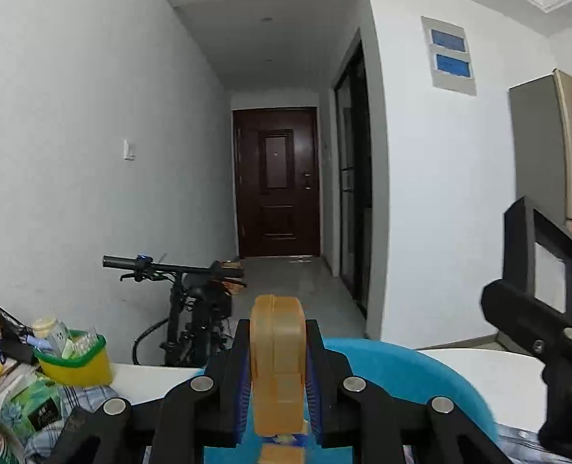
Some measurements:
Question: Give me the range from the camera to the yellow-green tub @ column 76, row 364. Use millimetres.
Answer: The camera is 320 mm from the yellow-green tub @ column 76, row 364.

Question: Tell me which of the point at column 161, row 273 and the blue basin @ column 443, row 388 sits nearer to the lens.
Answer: Should be the blue basin @ column 443, row 388.

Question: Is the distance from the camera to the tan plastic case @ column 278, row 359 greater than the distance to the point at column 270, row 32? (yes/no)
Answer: No

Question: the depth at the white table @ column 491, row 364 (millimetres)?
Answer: The depth is 409 mm.

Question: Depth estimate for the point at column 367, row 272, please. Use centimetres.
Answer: Looks like 233.9 cm.

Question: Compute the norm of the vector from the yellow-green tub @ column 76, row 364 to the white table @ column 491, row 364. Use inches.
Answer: ~28.3 in

